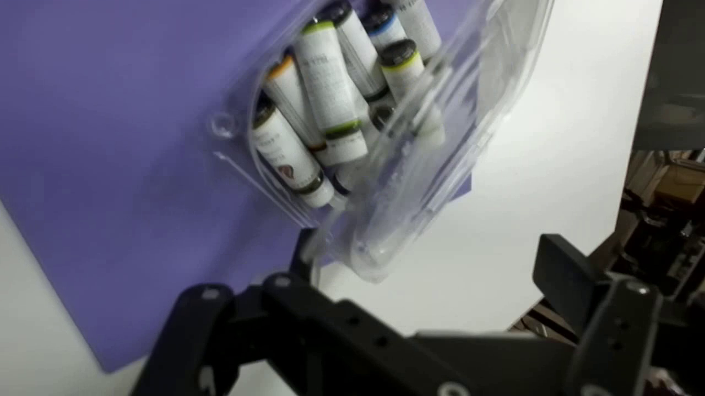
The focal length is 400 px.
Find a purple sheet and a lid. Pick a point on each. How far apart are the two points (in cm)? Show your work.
Purple sheet: at (143, 221), depth: about 22.6 cm
Lid: at (397, 53), depth: about 24.0 cm
Difference across the image: about 17.5 cm
Depth difference = 24.0 - 22.6 = 1.4 cm
Straight-line distance = sqrt(difference across the image^2 + depth difference^2) = sqrt(17.5^2 + 1.4^2) = 17.6 cm
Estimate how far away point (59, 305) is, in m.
0.217
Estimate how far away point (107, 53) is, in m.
0.188
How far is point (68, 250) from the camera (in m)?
0.209
